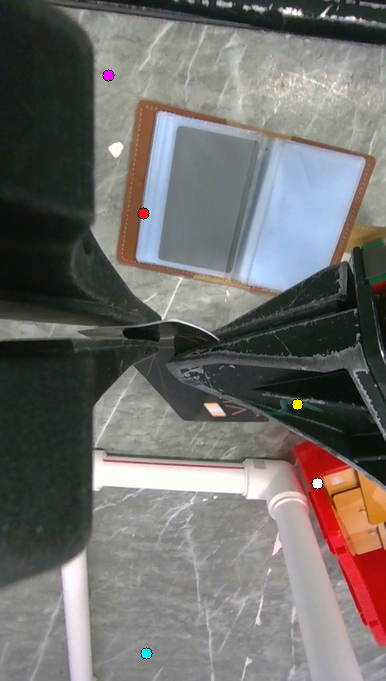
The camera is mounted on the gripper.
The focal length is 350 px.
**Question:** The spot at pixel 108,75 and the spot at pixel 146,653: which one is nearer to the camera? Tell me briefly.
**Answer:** The spot at pixel 108,75 is closer.

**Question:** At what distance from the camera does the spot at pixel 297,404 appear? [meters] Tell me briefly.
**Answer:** Depth: 0.137 m.

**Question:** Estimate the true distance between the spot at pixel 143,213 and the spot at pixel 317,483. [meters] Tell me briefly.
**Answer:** Estimated: 0.236 m.

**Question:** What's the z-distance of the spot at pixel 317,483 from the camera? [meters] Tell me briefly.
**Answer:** 0.265 m, roughly.

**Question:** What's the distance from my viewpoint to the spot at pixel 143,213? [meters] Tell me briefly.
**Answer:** I'd estimate 0.238 m.

